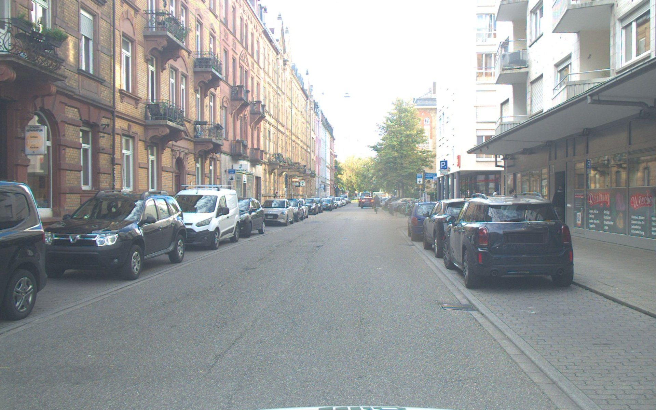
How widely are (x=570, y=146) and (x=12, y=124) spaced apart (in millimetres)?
17514

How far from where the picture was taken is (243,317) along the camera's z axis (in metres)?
7.04

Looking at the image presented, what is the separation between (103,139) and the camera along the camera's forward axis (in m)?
19.5

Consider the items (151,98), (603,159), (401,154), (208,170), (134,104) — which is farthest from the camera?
(401,154)

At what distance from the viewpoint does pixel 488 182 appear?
49.5m

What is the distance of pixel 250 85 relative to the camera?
4335 cm

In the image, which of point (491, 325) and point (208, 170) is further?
point (208, 170)

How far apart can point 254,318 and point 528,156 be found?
2026cm

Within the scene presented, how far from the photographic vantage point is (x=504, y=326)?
672 centimetres

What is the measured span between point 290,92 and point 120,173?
4696 centimetres

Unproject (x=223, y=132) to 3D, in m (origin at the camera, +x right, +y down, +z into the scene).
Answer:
(-6.31, -3.76, 31.65)

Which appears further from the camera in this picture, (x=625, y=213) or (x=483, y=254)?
(x=625, y=213)

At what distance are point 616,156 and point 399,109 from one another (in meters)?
46.1

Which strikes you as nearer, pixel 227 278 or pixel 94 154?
pixel 227 278

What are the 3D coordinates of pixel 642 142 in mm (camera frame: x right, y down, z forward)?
(7966, -1441, 14222)

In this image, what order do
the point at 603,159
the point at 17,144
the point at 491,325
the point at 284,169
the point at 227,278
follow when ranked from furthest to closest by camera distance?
the point at 284,169, the point at 603,159, the point at 17,144, the point at 227,278, the point at 491,325

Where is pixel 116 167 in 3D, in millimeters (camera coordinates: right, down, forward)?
(-8010, -1200, 20367)

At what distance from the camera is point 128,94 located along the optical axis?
2125 cm

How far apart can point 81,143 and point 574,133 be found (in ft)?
54.3

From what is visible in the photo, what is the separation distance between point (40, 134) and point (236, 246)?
6.23m

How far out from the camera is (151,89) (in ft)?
79.5

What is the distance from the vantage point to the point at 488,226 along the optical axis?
9.26 meters

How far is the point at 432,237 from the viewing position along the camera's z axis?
15.8m
